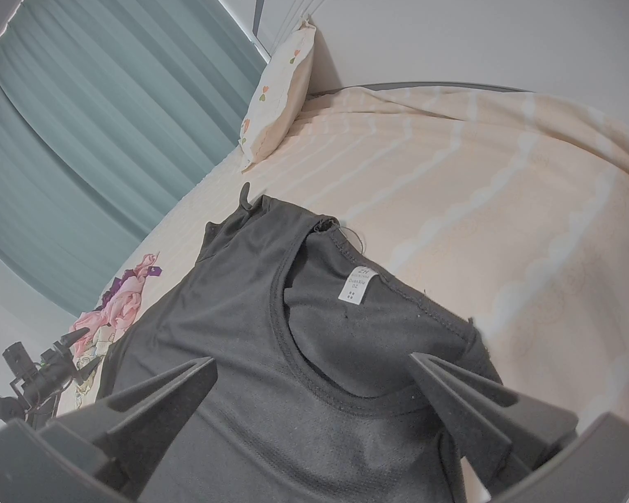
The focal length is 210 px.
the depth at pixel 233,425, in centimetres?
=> Its depth is about 12.8 cm.
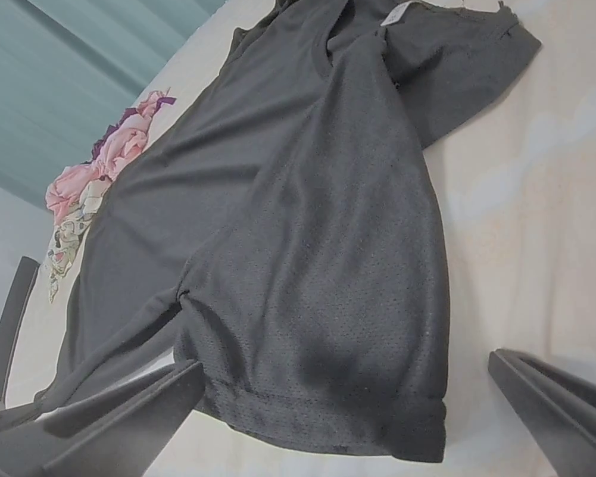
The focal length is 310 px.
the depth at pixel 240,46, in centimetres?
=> Its depth is about 35.6 cm.
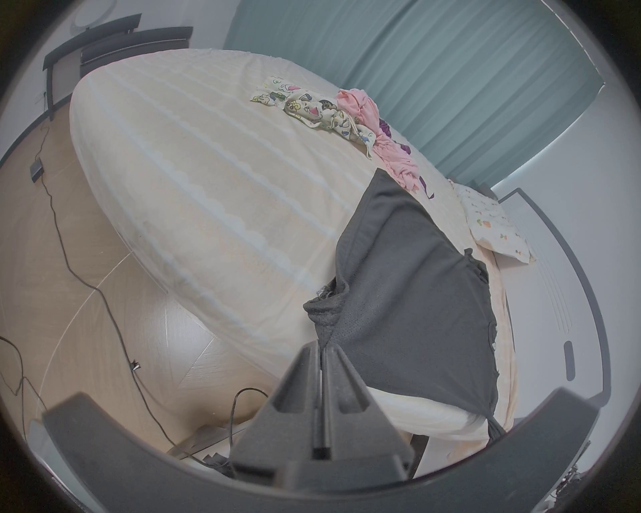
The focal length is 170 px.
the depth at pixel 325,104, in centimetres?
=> Its depth is about 34.7 cm.
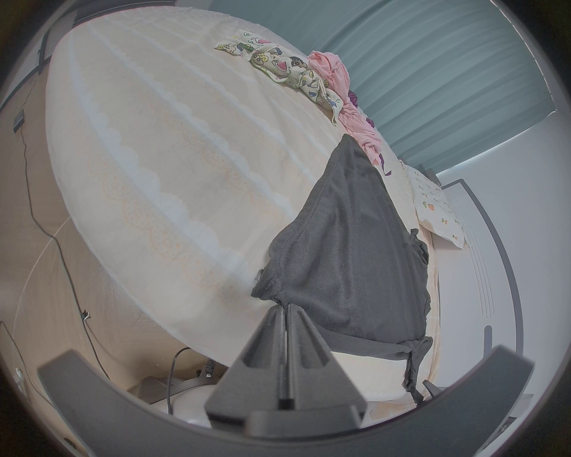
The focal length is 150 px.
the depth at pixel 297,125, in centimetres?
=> Its depth is about 22.4 cm.
